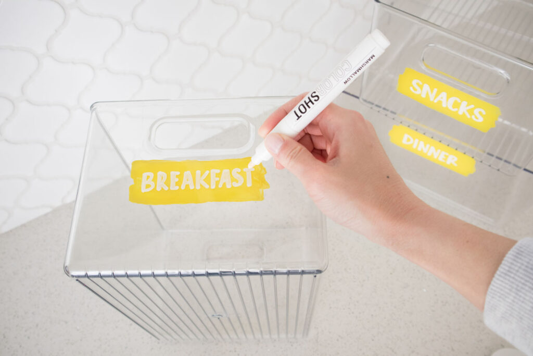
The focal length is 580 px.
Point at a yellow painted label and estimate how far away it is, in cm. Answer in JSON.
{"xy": [197, 181], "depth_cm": 38.5}
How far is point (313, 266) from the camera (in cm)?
33.9
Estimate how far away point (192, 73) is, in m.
0.493
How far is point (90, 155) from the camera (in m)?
0.386
